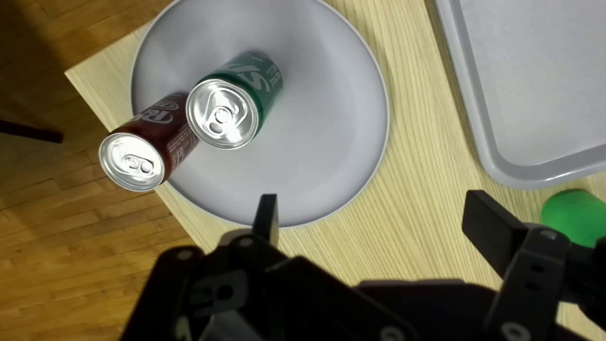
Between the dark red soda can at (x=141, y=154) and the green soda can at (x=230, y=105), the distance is 8.9 centimeters.
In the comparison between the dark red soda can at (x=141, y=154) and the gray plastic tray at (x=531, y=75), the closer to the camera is the dark red soda can.
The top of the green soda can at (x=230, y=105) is 10.9 centimeters above the tabletop.
